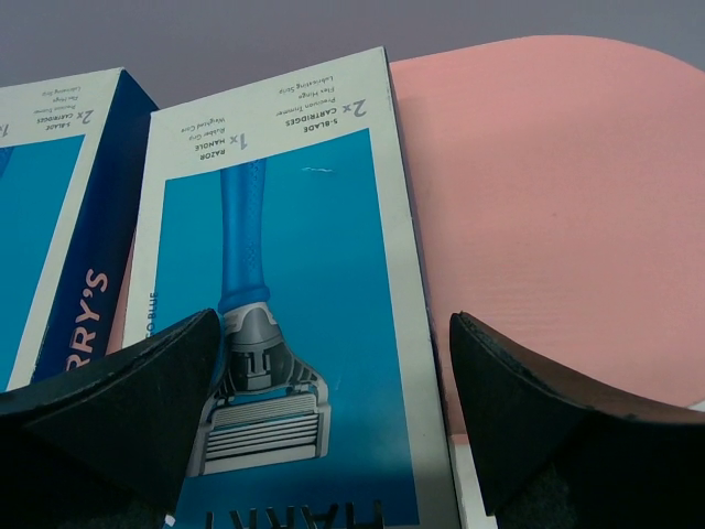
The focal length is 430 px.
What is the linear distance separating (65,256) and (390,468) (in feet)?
0.511

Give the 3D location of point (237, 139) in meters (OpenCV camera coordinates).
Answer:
(-0.047, -0.055, 0.181)

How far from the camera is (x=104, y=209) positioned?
0.201 metres

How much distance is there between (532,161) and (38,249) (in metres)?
0.214

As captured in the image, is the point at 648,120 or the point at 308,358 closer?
the point at 308,358

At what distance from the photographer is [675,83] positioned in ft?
0.585

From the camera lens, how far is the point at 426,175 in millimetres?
189

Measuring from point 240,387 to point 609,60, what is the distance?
8.10 inches

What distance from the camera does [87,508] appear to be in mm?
78

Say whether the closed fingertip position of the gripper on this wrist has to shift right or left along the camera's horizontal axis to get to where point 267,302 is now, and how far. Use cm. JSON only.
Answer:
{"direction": "left", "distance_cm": 2.4}

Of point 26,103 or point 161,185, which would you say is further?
point 26,103

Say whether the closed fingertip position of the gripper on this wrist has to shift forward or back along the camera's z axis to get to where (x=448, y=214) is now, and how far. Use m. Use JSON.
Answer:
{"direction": "forward", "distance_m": 0.030}

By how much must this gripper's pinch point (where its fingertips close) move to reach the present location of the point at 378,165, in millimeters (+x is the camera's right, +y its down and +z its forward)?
(15, -55, 10)

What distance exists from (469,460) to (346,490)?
0.047 m

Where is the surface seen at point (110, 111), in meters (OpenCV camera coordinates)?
(-0.118, -0.077, 0.211)

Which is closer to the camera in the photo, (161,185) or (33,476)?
(33,476)

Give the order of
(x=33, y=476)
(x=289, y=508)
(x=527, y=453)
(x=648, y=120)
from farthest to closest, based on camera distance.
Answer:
1. (x=648, y=120)
2. (x=289, y=508)
3. (x=527, y=453)
4. (x=33, y=476)

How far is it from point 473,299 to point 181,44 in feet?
0.836

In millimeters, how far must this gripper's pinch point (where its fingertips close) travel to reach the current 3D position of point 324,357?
17

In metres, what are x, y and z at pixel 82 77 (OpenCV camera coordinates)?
(-0.141, -0.101, 0.225)

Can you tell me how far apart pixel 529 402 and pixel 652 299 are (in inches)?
3.87

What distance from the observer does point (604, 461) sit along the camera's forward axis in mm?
60

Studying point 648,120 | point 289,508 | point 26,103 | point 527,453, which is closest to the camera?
point 527,453

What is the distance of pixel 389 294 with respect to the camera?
140 mm

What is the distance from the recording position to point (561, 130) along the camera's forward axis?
18.3 cm

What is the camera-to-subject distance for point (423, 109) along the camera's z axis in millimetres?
203

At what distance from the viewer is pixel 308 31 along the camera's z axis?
280 mm
